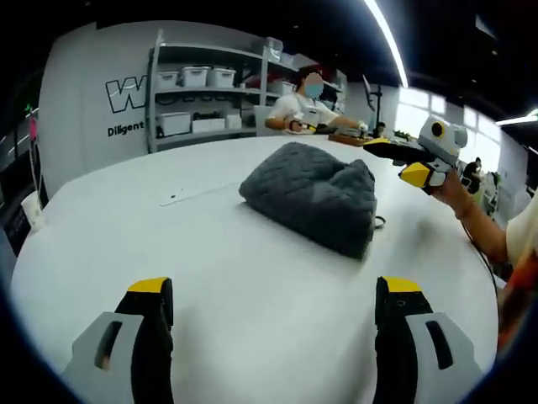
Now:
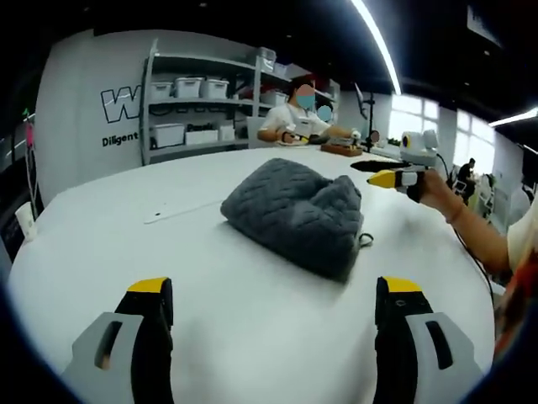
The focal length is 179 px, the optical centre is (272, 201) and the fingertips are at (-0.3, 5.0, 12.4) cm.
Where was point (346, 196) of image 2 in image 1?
[362, 178]
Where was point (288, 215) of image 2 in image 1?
[309, 194]
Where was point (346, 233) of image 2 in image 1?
[365, 211]
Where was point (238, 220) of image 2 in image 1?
[257, 201]
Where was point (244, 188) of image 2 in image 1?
[263, 170]
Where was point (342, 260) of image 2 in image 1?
[362, 235]
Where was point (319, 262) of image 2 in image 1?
[338, 240]
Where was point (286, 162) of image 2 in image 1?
[303, 145]
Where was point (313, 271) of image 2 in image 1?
[333, 249]
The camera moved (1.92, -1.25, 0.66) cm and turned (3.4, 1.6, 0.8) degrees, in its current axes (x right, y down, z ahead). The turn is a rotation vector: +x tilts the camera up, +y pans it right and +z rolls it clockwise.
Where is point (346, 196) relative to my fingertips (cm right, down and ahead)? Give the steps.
Same point in image 1: (362, 178)
Lens distortion: small
Corrected for the turn = (362, 178) rotated by (-3.4, -1.6, -0.8) degrees = (355, 188)
Shift in x = 355 - 346 = 9 px, too small to triangulate
Depth by eye ≈ 21.0 cm
Right of the camera ≈ 9.2 cm
Down from the camera ≈ -0.7 cm
From the fingertips = (right, down, depth) - fingertips = (9.2, -0.7, 21.0) - (-0.3, 5.0, 12.4) = (9.5, -5.7, 8.6) cm
Between the fingers? no
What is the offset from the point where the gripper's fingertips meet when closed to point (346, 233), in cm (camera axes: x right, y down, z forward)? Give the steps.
Same point in image 1: (365, 211)
Lens distortion: too large to triangulate
Depth by eye ≈ 17.4 cm
Right of the camera ≈ 7.8 cm
Down from the camera ≈ 3.3 cm
From the fingertips = (right, down, depth) - fingertips = (7.8, 3.3, 17.4) - (-0.3, 5.0, 12.4) = (8.1, -1.7, 5.0) cm
Between the fingers? no
